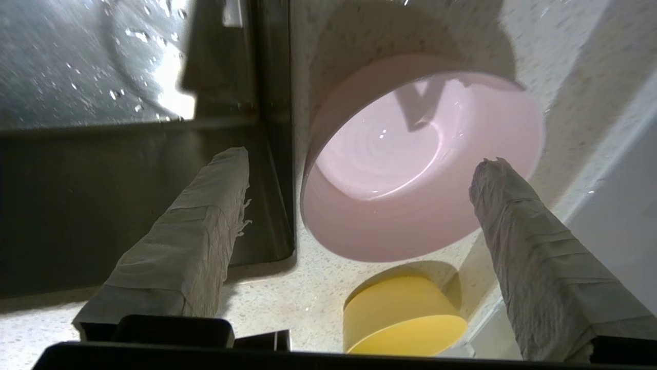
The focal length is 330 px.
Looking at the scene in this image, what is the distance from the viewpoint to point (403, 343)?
359 millimetres

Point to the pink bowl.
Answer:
(410, 175)

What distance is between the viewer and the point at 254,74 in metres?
0.357

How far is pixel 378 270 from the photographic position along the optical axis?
30.3cm

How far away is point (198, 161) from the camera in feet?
1.152

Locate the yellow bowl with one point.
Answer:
(405, 319)

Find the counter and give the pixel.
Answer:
[287, 303]

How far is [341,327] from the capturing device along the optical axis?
0.359 metres

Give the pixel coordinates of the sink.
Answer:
(103,169)

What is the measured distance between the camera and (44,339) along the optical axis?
0.259 m

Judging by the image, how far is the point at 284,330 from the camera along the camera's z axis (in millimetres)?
337
